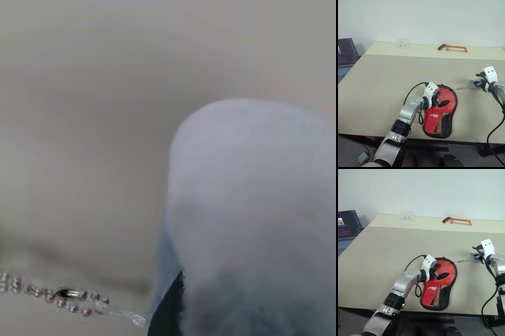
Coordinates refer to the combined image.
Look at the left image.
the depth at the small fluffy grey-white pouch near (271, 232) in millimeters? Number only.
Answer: 64
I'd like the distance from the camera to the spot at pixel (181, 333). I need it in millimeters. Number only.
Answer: 62
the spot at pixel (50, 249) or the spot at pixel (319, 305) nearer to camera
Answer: spot at pixel (319, 305)
